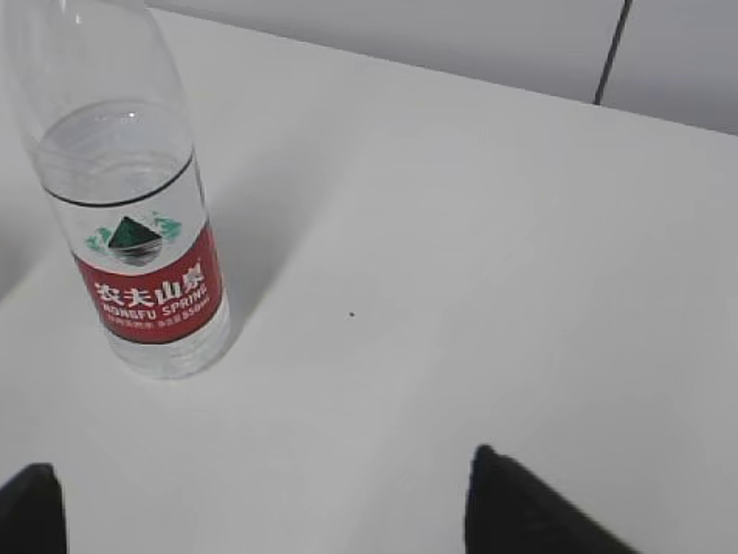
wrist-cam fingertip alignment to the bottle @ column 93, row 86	left: 55 mm, then up: 45 mm
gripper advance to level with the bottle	178 mm
